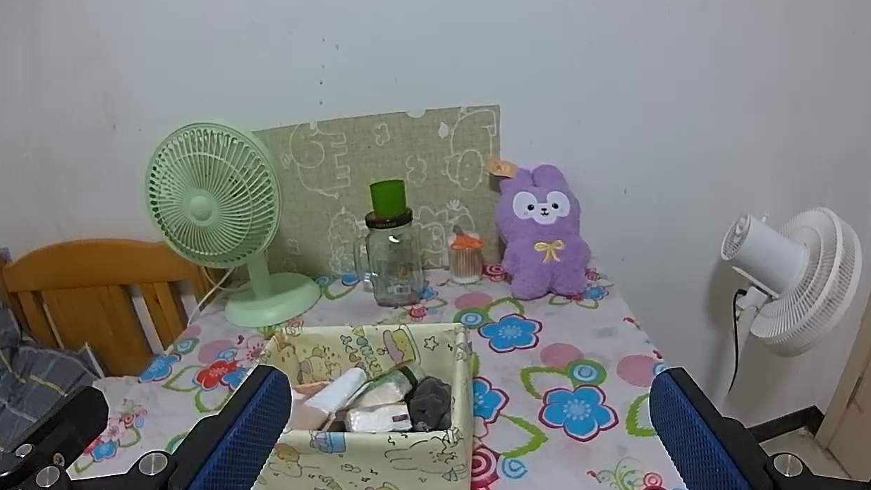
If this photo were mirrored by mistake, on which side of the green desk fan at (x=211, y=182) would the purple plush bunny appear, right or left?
left
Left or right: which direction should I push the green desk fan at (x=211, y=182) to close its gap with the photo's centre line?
right
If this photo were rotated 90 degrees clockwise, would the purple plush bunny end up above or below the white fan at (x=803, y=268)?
above
